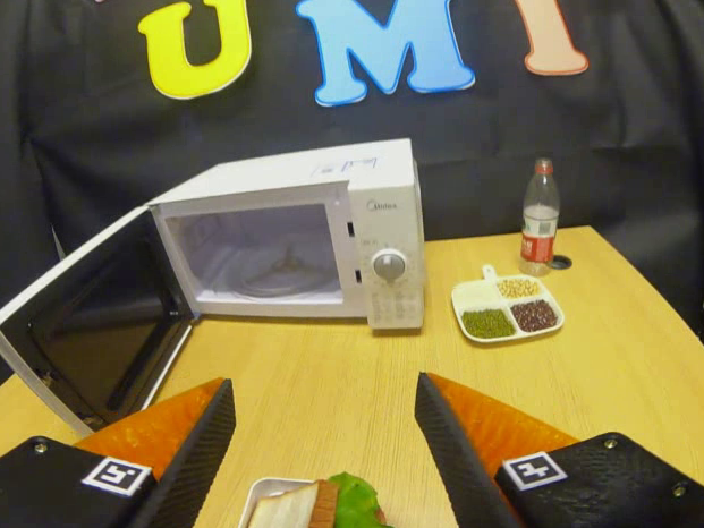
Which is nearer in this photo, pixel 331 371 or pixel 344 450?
pixel 344 450

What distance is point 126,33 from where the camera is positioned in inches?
24.10

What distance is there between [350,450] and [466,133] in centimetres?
70.3

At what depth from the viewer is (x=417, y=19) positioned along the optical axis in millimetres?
600

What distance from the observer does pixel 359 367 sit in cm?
47.9

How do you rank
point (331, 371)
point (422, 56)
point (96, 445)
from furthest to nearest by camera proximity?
point (422, 56) > point (331, 371) > point (96, 445)

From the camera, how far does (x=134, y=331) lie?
1.400ft

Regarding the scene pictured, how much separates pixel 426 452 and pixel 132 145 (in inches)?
37.86

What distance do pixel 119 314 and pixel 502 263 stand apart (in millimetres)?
677

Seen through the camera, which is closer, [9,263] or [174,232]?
[174,232]

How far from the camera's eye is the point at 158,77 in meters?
0.678

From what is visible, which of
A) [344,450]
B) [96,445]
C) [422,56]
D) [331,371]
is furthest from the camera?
[422,56]

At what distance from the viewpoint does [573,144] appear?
2.241ft

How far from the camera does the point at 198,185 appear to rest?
22.10 inches

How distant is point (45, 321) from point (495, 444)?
1.279 ft

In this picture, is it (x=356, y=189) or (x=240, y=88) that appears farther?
(x=240, y=88)

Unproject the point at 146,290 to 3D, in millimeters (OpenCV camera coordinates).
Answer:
(-301, 51, 474)

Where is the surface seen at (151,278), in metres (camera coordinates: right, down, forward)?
(-0.301, 0.030, 0.488)

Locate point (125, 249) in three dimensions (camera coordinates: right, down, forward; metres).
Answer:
(-0.308, -0.016, 0.425)

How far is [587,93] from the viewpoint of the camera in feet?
2.029

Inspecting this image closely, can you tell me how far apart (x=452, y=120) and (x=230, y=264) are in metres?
0.569

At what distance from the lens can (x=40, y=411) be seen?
0.377 m

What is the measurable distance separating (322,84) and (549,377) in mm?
742
